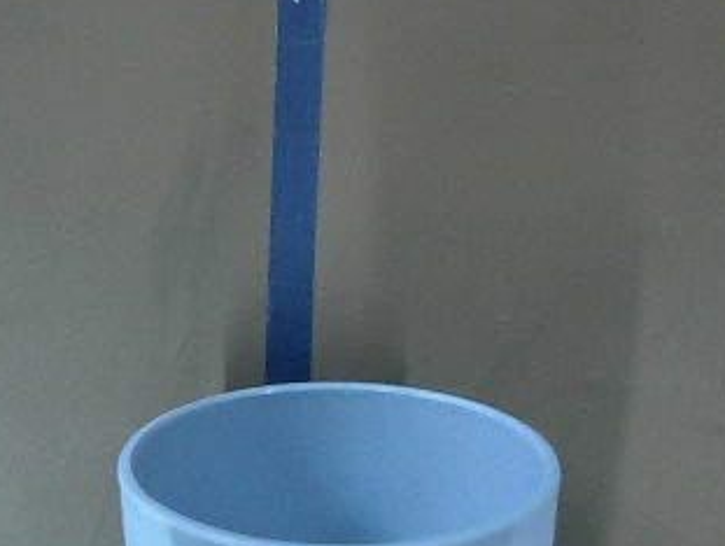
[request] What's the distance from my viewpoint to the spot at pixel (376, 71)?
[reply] roughly 22.8 cm
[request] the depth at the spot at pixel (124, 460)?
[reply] roughly 19.2 cm
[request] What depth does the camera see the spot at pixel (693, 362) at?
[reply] roughly 24.1 cm
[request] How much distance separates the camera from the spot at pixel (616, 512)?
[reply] roughly 24.4 cm
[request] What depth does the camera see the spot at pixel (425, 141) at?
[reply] roughly 23.1 cm
